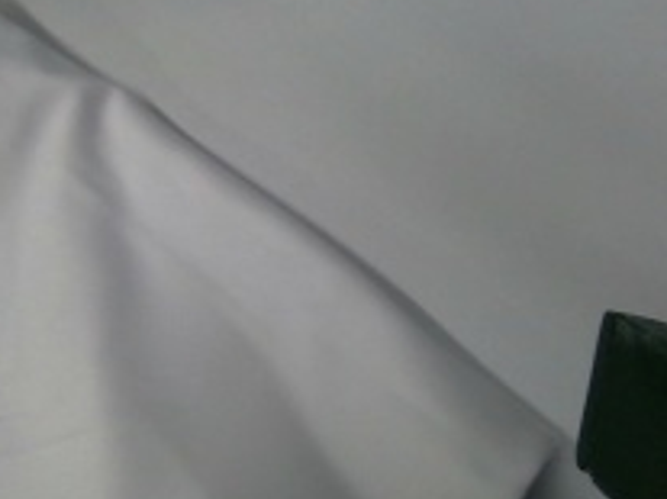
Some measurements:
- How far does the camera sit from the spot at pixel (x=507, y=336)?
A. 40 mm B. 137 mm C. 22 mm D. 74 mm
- B
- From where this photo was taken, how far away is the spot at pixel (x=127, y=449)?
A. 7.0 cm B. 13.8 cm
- B
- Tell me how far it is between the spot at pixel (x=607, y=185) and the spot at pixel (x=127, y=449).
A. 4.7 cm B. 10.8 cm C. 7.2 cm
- B
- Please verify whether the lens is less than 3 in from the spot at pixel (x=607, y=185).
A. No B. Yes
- A
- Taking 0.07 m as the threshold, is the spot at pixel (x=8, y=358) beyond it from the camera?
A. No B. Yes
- B
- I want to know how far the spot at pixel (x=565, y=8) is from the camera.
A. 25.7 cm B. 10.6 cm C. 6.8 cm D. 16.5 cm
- D
